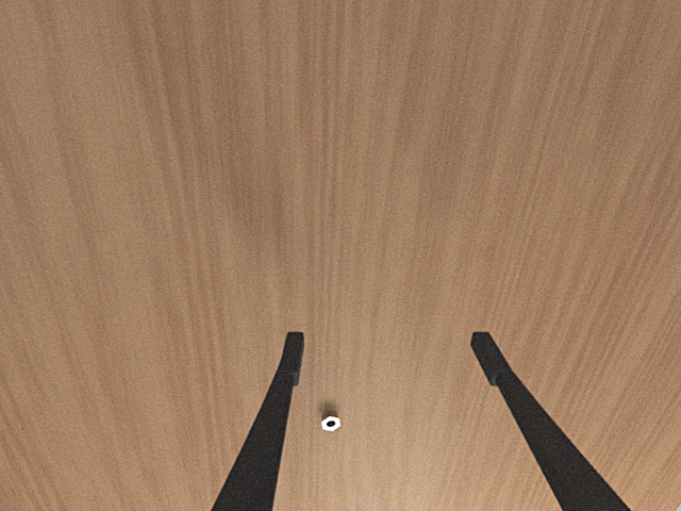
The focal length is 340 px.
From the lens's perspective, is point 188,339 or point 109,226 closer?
point 109,226

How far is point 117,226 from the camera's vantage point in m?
0.141

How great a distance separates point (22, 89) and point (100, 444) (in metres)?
0.176

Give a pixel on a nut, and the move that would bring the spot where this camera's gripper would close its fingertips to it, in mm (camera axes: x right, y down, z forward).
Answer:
(328, 421), offset (-28, 63, 55)

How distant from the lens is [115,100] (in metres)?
0.123

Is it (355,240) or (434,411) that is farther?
(434,411)

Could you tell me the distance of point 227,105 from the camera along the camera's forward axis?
12.9 cm

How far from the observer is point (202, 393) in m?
0.182

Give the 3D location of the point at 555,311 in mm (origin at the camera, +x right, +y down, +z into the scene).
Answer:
(123, 32, 194)

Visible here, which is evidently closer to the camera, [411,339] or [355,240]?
[355,240]

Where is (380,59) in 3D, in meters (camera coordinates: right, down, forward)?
(0.015, -0.075, 0.130)

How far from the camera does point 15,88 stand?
4.64 inches

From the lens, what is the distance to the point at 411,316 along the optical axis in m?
0.181

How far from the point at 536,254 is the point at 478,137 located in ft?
0.236

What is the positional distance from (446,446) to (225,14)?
26.4 centimetres

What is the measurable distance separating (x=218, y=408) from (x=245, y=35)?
179mm

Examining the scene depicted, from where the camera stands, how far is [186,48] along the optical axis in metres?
0.120

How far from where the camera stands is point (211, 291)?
0.159 m
